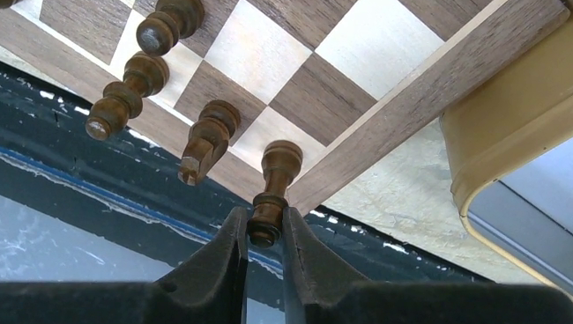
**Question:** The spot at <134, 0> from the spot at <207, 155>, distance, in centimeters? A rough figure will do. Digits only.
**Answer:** 6

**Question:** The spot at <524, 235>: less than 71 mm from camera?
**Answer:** No.

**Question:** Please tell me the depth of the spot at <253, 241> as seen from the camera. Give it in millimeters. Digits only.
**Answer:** 135

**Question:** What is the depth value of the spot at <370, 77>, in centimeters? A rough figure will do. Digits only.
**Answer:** 14

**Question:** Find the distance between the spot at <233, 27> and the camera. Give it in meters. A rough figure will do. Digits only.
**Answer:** 0.14

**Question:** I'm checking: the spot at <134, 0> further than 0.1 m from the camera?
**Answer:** Yes.

